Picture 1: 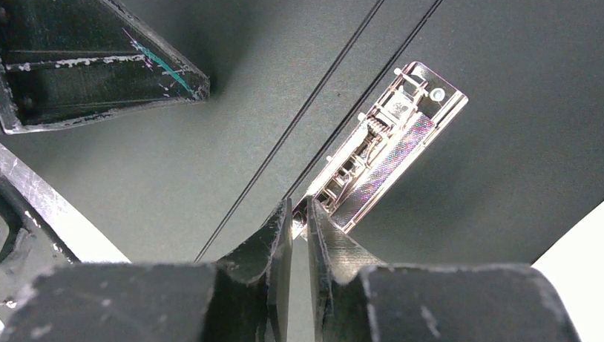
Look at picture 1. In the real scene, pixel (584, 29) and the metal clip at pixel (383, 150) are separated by 84mm, point to point.
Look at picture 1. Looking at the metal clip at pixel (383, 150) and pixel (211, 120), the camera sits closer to the metal clip at pixel (383, 150).
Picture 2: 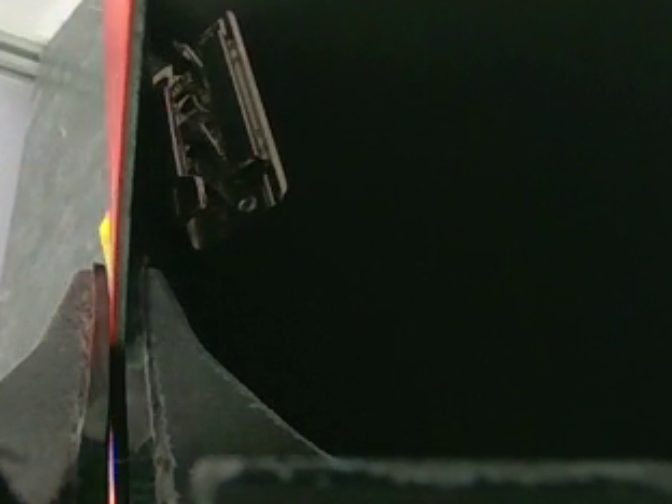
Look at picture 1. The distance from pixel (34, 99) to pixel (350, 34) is 128mm.
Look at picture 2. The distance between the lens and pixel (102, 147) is 596mm.
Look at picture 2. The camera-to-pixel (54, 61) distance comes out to 749mm.
